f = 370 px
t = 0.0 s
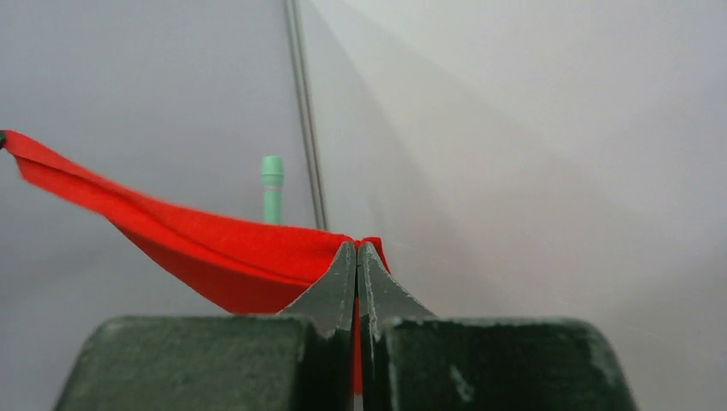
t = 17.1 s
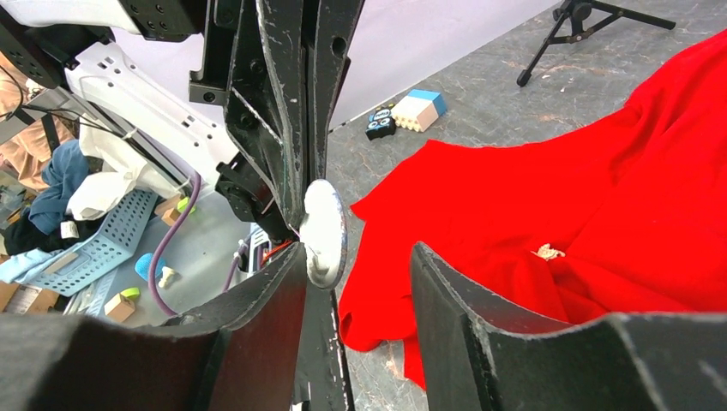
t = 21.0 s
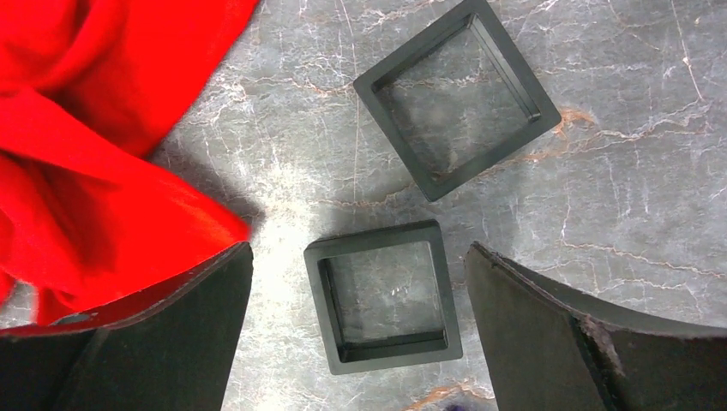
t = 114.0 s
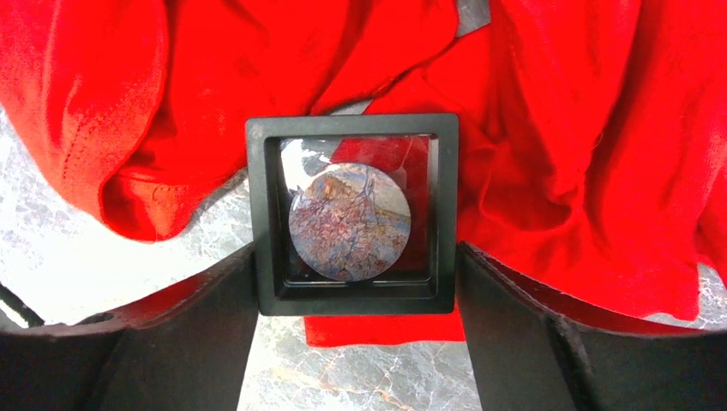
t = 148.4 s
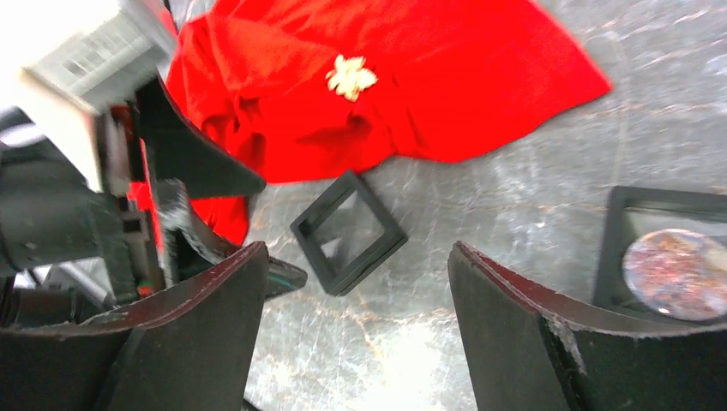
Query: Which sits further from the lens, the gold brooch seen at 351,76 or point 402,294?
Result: the gold brooch seen at 351,76
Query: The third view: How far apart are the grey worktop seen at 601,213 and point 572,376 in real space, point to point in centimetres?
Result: 13.7 cm
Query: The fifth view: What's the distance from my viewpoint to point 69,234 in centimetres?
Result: 15.7 cm
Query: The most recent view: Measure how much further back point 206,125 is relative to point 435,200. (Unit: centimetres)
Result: 9.6 cm
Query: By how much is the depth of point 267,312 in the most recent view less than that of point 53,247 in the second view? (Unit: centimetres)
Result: 39.6 cm
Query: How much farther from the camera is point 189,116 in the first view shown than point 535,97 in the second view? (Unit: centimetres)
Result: 30.5 cm
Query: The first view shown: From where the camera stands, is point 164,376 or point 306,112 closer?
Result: point 164,376
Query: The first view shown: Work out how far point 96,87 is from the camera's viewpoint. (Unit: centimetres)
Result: 68.9 cm
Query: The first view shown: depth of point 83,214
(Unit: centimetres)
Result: 71.1 cm
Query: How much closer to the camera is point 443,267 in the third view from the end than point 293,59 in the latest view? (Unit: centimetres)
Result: 14.4 cm
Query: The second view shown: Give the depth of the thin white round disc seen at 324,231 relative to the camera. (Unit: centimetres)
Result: 13.9 cm
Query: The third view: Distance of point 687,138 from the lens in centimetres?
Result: 17.3 cm
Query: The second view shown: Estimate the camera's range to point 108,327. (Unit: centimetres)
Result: 3.8 cm
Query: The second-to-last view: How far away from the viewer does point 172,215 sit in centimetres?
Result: 13.7 cm
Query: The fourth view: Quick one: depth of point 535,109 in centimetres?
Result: 10.5 cm
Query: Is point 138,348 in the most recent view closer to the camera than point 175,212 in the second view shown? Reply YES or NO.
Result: YES
